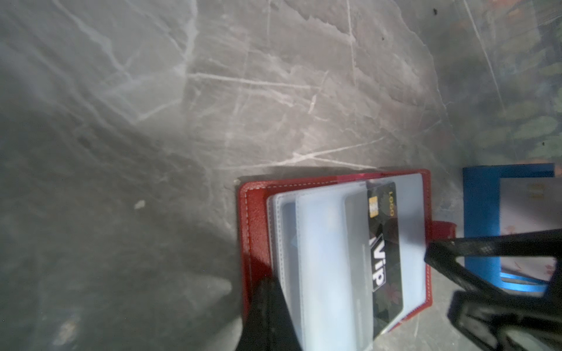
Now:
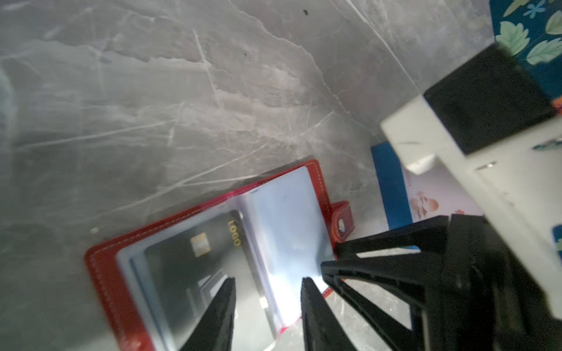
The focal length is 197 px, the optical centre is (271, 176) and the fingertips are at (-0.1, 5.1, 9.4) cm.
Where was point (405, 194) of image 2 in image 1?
[497, 223]
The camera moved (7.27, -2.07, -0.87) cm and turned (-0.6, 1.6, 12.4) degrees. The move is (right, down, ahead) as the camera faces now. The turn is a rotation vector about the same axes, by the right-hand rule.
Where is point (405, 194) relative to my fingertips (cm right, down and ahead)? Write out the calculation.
In image 1: (497, 223)
Lens distortion: small
Without the rotation = (497, 223) rotated by (0.6, -1.6, -12.4) degrees = (489, 172)
Parallax in x = 489 - 405 = 84 px
Pixels from centre = 489 - 271 = 218 px
Depth = (focal length × move right - pixels from centre × move ahead) / parallax = (197 × 7.27 - 218 × (-0.87)) / 84 = (1432.19 - (-189.66)) / 84 = 1621.85 / 84 = 19.3 cm
Right of the camera ≈ 13.2 cm
Down from the camera ≈ 1.6 cm
Offset = (right, down, depth) - fingertips = (13.2, 1.6, 19.3) - (-0.1, 5.1, 9.4) = (13.3, -3.5, 9.9) cm
Would closing now pinch that exact spot? no
